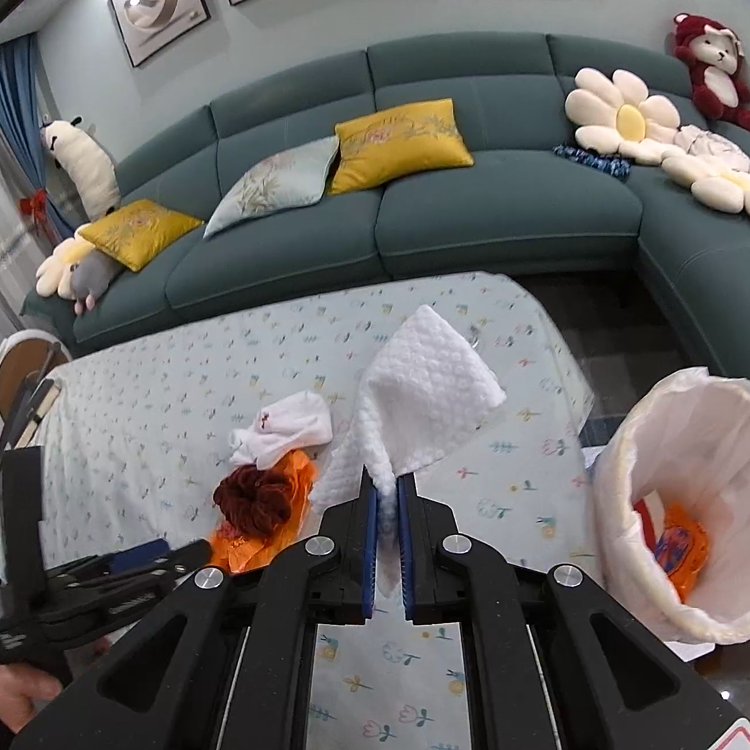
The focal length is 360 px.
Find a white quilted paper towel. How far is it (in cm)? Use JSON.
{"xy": [427, 392], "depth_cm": 10.5}
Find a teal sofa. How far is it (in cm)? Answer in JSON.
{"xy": [444, 231], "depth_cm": 77.3}
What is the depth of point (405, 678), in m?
0.192
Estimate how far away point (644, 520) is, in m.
0.342
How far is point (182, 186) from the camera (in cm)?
123.3
